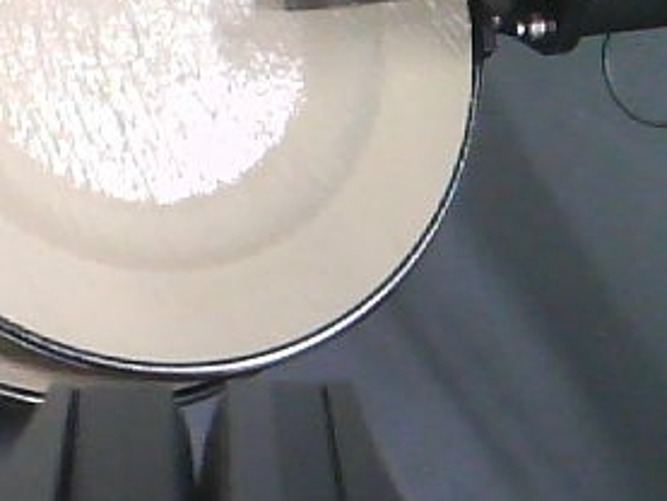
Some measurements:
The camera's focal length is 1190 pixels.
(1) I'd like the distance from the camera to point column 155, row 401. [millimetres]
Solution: about 106 millimetres
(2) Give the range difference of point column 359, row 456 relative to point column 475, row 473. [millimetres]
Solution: about -358 millimetres
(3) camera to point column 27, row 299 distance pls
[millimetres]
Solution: about 297 millimetres
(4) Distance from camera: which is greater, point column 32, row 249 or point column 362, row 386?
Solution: point column 362, row 386
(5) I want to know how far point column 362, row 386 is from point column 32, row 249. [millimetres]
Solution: about 172 millimetres
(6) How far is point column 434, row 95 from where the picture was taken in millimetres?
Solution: about 383 millimetres
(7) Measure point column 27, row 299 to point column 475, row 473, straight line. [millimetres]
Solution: about 219 millimetres
